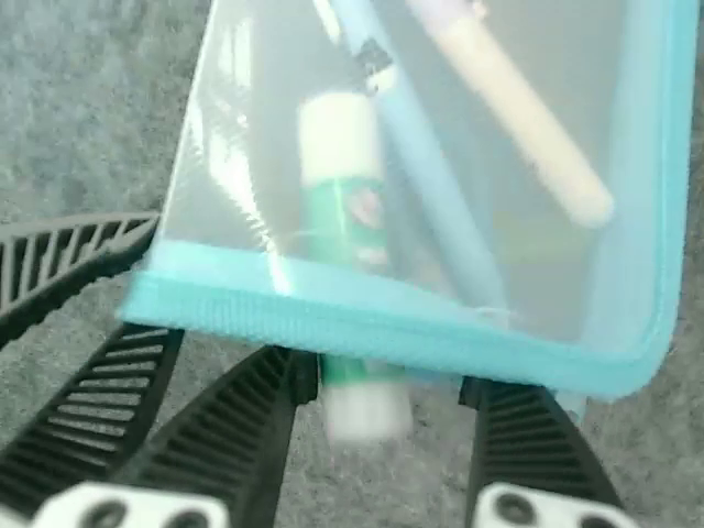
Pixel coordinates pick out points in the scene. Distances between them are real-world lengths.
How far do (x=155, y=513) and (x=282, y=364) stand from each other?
0.162ft

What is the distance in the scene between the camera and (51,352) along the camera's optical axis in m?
0.22

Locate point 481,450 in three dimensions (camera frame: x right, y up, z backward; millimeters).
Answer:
(24, -35, -90)

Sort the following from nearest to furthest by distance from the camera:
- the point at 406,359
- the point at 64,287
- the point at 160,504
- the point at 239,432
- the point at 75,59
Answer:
the point at 160,504 < the point at 239,432 < the point at 406,359 < the point at 64,287 < the point at 75,59

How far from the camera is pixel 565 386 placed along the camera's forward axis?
117 millimetres

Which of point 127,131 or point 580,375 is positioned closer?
point 580,375

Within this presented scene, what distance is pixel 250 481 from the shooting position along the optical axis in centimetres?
8.4

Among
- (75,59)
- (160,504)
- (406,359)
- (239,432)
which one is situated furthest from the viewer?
(75,59)

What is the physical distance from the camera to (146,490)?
7.8cm

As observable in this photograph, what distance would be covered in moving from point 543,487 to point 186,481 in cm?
5.8

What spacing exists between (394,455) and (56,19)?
0.23 m

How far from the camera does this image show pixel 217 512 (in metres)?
0.07

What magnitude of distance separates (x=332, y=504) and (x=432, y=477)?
0.05m

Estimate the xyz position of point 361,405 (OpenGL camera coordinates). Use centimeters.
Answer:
(0.4, -3.7, -12.6)

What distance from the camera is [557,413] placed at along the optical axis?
10.0cm

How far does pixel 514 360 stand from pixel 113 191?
0.558ft

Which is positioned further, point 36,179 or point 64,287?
point 36,179

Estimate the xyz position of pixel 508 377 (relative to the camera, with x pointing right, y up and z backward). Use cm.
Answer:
(3.7, -2.7, -11.4)

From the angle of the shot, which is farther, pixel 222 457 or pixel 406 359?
pixel 406 359

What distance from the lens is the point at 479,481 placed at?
0.08 m

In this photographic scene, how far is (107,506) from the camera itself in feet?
0.23

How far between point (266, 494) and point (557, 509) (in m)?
0.05

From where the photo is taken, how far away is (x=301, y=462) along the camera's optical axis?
0.24 meters
